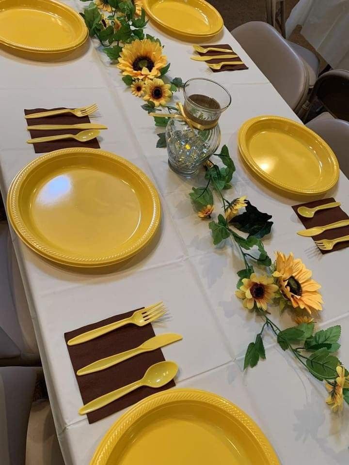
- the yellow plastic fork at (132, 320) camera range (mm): 846
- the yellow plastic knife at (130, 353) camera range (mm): 817
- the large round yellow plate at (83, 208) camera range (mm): 955
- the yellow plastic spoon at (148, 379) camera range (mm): 802
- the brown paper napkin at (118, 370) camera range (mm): 801
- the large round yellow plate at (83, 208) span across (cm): 26
